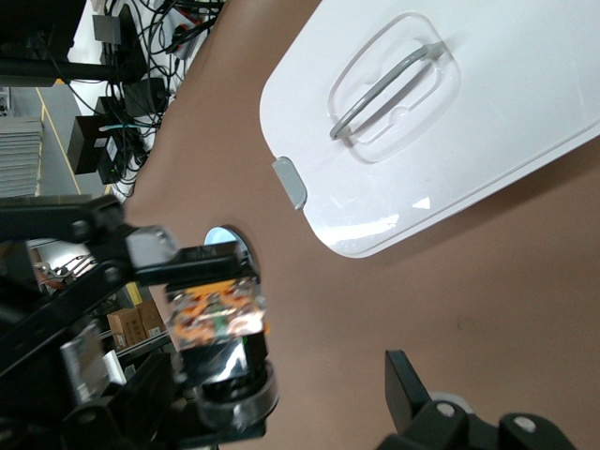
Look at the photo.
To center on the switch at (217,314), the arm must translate left.
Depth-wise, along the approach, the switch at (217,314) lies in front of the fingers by 1.5 in.
